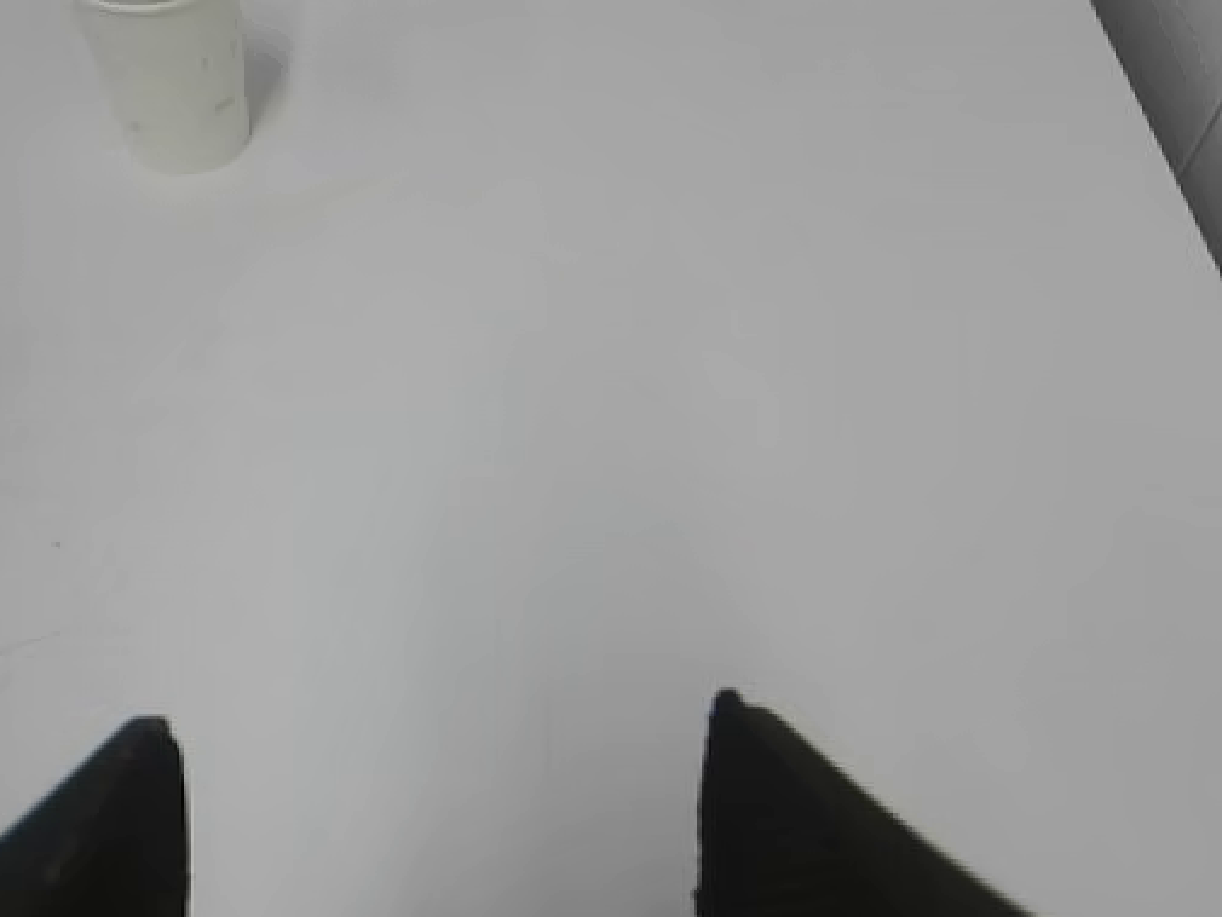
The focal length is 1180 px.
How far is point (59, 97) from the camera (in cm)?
53.6
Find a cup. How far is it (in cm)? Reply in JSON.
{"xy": [170, 54], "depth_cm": 45.5}
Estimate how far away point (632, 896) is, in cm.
33.5
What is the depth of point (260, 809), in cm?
34.9
